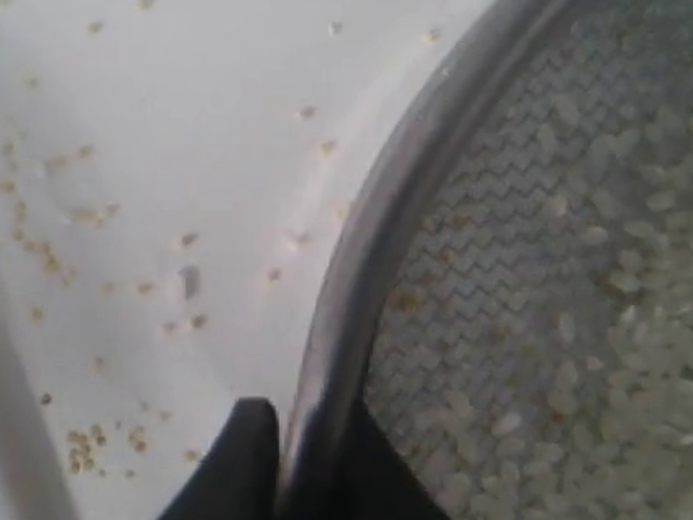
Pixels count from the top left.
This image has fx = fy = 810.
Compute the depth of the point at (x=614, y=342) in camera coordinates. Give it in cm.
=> 13.3
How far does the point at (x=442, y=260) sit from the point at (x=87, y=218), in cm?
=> 5.7
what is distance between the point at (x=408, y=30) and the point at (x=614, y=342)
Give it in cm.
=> 5.9
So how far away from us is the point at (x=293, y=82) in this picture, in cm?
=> 12.7
